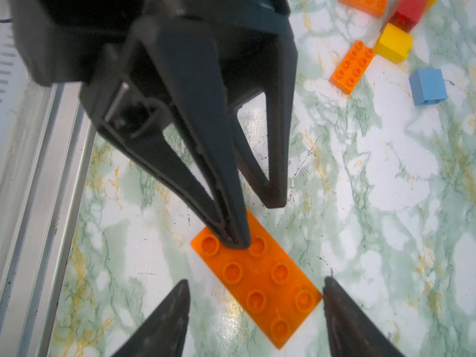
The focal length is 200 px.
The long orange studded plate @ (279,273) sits 1.2 centimetres from the gripper's fingertips.
